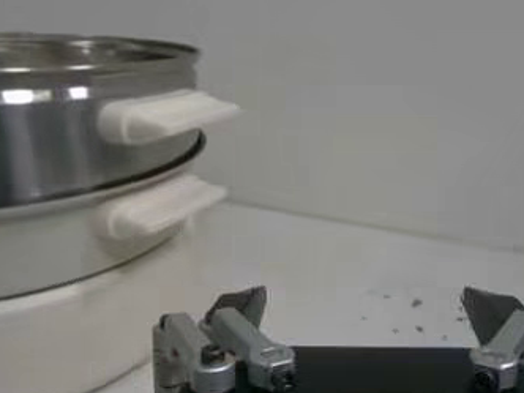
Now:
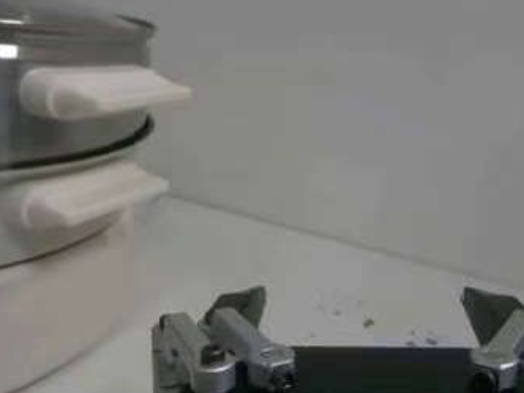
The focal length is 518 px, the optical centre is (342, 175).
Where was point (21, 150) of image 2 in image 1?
[100, 174]
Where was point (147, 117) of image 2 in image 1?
[199, 134]
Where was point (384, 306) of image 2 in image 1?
[433, 287]
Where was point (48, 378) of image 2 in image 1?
[138, 368]
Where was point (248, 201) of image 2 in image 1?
[294, 199]
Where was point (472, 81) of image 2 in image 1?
[496, 66]
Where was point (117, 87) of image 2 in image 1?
[176, 112]
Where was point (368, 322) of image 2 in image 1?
[416, 302]
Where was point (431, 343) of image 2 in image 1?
hidden
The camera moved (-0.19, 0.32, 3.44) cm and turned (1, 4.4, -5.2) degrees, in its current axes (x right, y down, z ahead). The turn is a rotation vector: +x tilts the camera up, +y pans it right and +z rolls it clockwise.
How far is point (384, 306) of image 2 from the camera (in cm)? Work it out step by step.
In image 1: (433, 287)
Lens distortion: small
With the camera's turn undone = (433, 287) rotated by (-1, -4.4, 5.2) degrees = (382, 301)
Parallax in y = 301 - 306 = -5 px, too small to triangulate
Depth ~ 48.4 cm
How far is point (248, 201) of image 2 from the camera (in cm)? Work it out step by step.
In image 1: (294, 199)
Lens distortion: small
With the camera's turn undone = (294, 199) rotated by (-1, -4.4, 5.2) degrees = (251, 202)
Parallax in x = 251 - 248 = 3 px, too small to triangulate
Depth ~ 62.9 cm
